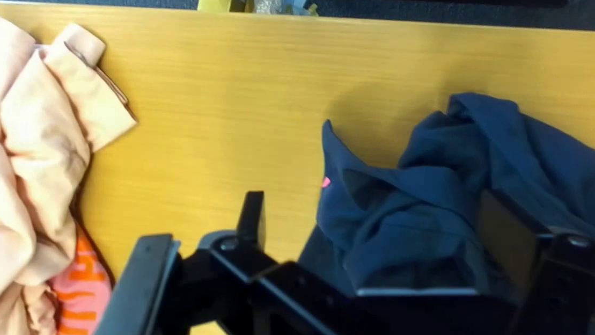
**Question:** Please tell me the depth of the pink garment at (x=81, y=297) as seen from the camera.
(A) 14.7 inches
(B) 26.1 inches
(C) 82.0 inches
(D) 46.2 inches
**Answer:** (A) 14.7 inches

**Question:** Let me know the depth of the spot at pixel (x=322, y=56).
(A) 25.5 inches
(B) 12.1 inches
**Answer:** (B) 12.1 inches

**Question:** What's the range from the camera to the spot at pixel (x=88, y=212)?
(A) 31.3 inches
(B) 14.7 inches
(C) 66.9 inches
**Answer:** (B) 14.7 inches

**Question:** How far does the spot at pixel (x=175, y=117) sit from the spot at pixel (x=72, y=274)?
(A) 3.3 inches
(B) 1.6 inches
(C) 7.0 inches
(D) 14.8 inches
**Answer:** (C) 7.0 inches

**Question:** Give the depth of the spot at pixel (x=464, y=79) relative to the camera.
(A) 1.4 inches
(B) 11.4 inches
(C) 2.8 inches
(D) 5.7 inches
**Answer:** (B) 11.4 inches

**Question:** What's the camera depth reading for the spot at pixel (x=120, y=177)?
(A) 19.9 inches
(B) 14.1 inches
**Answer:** (B) 14.1 inches

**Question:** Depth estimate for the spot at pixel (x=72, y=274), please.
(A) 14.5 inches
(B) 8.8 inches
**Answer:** (A) 14.5 inches

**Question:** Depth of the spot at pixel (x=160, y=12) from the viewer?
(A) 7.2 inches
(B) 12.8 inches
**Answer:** (B) 12.8 inches

